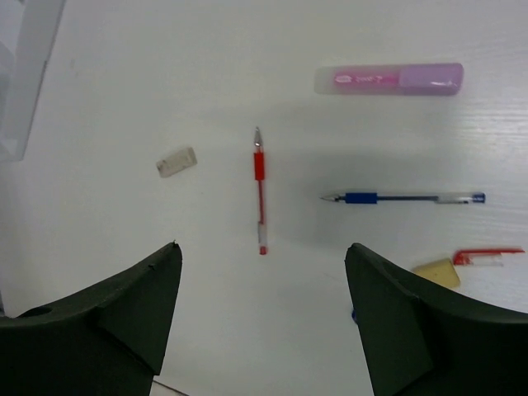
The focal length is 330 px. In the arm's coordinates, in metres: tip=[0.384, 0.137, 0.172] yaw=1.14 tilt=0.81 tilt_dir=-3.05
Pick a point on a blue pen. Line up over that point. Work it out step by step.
Blue pen: pixel (371, 198)
Where the gripper would land: (355, 194)
Offset right in the picture ≈ 0.016 m
Offset up in the picture ≈ -0.003 m
Picture right, in the arm's axes = (cos(yaw), sin(yaw)) = (cos(1.14), sin(1.14)) = (0.418, 0.909)
Picture up, in the arm's axes = (-sin(yaw), cos(yaw)) = (-0.909, 0.418)
Move = offset right * picture right + offset up * picture up = 0.016 * (0.418, 0.909) + (-0.003) * (-0.909, 0.418) = (0.009, 0.013) m
Goal = tip + move = (0.384, 0.137) + (0.009, 0.013) = (0.393, 0.150) m
Distance to move = sqrt(0.009^2 + 0.013^2) = 0.016 m
Lined up already (within 0.02 m)? 0.016 < 0.02, so yes
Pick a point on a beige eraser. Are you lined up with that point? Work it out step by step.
Beige eraser: pixel (440, 272)
Where the gripper would land: (355, 194)
Offset right in the picture ≈ 0.078 m
Offset up in the picture ≈ -0.063 m
Picture right, in the arm's axes = (cos(yaw), sin(yaw)) = (cos(1.14), sin(1.14)) = (0.418, 0.909)
Picture up, in the arm's axes = (-sin(yaw), cos(yaw)) = (-0.909, 0.418)
Move = offset right * picture right + offset up * picture up = 0.078 * (0.418, 0.909) + (-0.063) * (-0.909, 0.418) = (0.090, 0.045) m
Goal = tip + move = (0.384, 0.137) + (0.090, 0.045) = (0.474, 0.182) m
Distance to move = sqrt(0.090^2 + 0.045^2) = 0.101 m
Lined up (within 0.02 m)? 0.101 >= 0.02, so no
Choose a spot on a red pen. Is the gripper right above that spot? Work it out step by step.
Red pen: pixel (259, 148)
Where the gripper would land: (355, 194)
Offset right in the picture ≈ -0.101 m
Offset up in the picture ≈ 0.043 m
Picture right, in the arm's axes = (cos(yaw), sin(yaw)) = (cos(1.14), sin(1.14)) = (0.418, 0.909)
Picture up, in the arm's axes = (-sin(yaw), cos(yaw)) = (-0.909, 0.418)
Move = offset right * picture right + offset up * picture up = -0.101 * (0.418, 0.909) + 0.043 * (-0.909, 0.418) = (-0.081, -0.074) m
Goal = tip + move = (0.384, 0.137) + (-0.081, -0.074) = (0.303, 0.063) m
Distance to move = sqrt((-0.081)^2 + (-0.074)^2) = 0.110 m
Lined up (within 0.02 m)? 0.110 >= 0.02, so no
